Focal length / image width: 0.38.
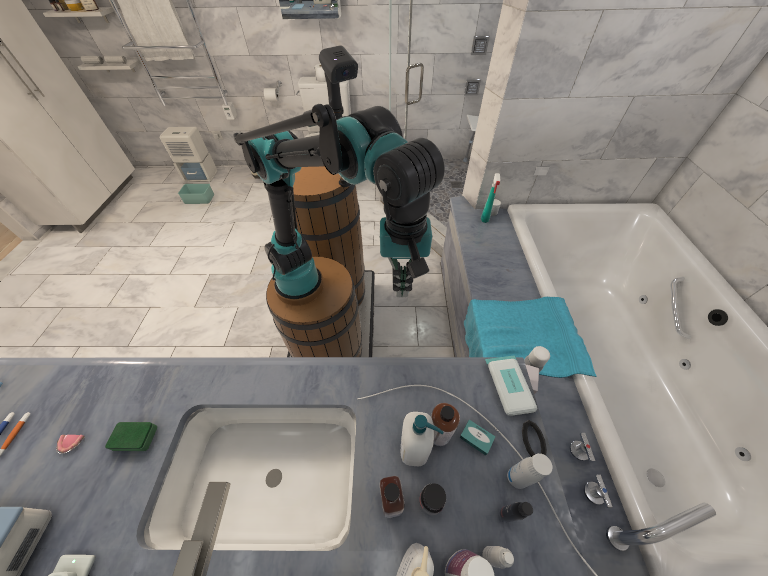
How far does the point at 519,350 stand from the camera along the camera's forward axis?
1.28 metres

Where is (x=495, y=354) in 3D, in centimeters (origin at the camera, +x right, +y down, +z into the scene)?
(45.3, 27.0, 128.1)

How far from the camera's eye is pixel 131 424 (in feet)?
2.75

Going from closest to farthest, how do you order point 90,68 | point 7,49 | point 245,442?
point 245,442 → point 7,49 → point 90,68

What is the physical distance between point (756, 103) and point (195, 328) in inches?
122.99

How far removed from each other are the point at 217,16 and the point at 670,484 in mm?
3980

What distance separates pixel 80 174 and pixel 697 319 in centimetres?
429.2

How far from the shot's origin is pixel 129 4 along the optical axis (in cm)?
225.3

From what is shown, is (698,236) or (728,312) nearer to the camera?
(728,312)

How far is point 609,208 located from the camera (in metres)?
1.84

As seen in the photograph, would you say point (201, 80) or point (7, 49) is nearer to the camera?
point (7, 49)

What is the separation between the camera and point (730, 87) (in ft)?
4.67

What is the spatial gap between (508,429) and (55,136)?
140.96 inches

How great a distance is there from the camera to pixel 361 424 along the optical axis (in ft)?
2.83

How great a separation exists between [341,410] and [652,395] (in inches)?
63.37

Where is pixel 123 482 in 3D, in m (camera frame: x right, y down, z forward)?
(-0.646, 0.483, 0.782)

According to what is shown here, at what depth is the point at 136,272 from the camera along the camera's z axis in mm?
2394

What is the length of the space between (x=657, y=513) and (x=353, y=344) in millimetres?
1419

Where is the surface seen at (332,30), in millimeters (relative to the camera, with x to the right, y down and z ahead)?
(-405, -2026, 2480)

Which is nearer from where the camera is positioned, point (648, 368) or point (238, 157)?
point (648, 368)

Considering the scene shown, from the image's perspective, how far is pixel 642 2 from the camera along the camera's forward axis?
1.19 metres

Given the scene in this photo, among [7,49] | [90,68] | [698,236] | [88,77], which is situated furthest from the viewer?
[88,77]

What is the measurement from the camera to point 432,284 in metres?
2.29
